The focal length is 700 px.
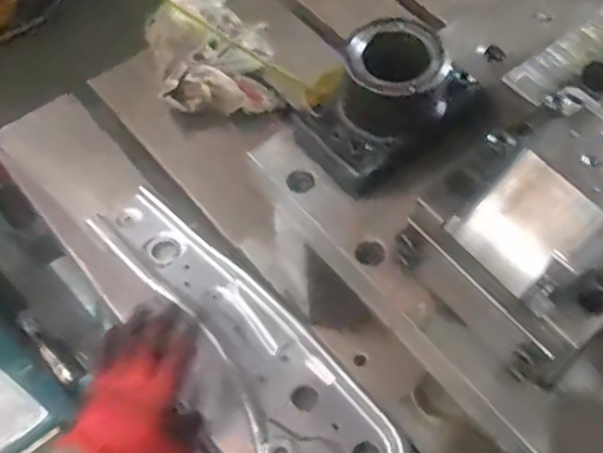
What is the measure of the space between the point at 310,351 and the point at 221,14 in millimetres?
454

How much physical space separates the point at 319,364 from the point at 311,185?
0.695ft

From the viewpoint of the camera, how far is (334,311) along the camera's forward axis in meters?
0.641

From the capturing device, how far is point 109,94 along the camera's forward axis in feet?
2.740

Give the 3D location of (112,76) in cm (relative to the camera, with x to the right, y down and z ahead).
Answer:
(-22.3, -17.6, 85.2)

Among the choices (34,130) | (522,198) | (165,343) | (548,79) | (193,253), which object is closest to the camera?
(522,198)

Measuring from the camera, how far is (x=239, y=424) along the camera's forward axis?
0.632m

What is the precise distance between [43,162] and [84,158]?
0.052 meters

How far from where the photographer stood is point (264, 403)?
62.3 cm

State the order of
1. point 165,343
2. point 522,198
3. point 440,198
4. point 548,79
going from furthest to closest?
1. point 165,343
2. point 548,79
3. point 440,198
4. point 522,198

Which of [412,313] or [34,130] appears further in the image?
[34,130]

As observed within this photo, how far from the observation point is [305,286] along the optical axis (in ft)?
2.012

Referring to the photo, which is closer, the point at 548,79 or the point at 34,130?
the point at 548,79

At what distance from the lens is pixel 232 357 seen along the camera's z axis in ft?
2.141

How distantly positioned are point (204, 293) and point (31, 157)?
0.275 metres

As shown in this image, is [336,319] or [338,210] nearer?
[338,210]

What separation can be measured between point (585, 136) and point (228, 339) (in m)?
0.393

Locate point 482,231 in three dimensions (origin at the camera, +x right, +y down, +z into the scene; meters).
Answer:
(0.106, 0.003, 0.404)

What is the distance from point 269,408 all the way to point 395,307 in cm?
20.6

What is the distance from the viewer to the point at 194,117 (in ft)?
2.677

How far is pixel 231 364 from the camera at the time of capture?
646 mm

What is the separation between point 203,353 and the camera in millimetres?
637

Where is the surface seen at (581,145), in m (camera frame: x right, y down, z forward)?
(0.159, -0.046, 0.395)
